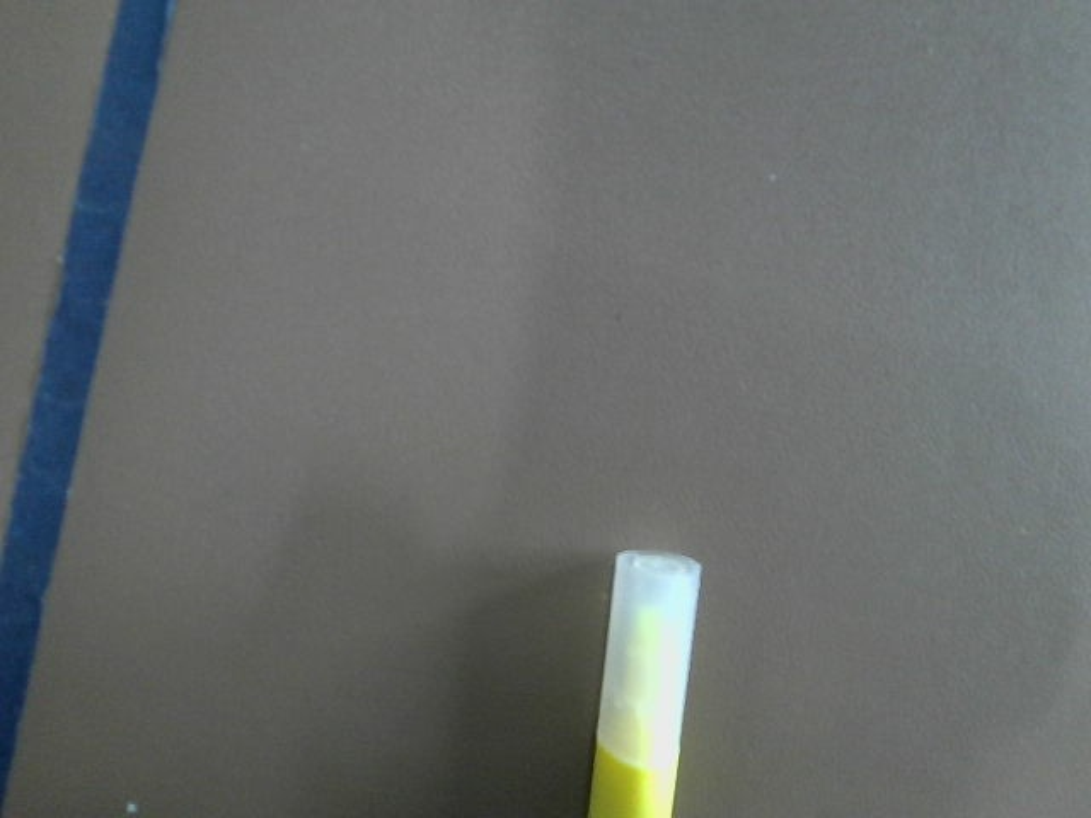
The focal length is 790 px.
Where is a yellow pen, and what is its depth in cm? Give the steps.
Pixel: (648, 682)
Opposite edges: (602, 682), (685, 692)
Size in the image = √((685 - 602)² + (692 - 682)²) = 84 px
Physical size ≈ 1.5 cm
Distance from the camera = focal length × physical size / size in the image = 790 × 1.5 / 84 = 14.1 cm
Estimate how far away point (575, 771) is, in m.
0.155
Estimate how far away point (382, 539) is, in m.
0.149
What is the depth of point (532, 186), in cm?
14.4
